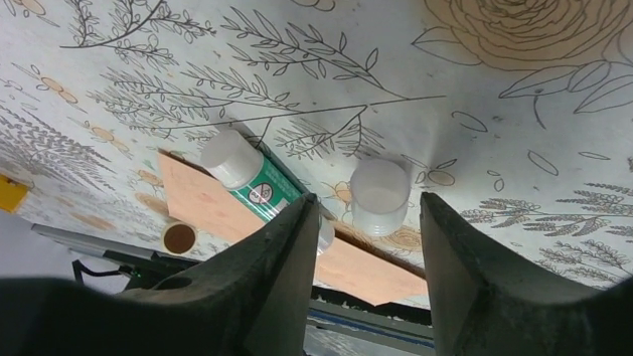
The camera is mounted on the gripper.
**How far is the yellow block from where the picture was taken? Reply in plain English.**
The distance between the camera and the yellow block comes out to 385 mm.

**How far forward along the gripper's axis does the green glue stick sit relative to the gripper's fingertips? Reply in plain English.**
Along the gripper's pointing direction, the green glue stick lies ahead of the fingertips by 14 mm.

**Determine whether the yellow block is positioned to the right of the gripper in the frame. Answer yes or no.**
No.

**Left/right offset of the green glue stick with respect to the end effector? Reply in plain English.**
Measured sideways from the fingers, the position of the green glue stick is 48 mm to the left.

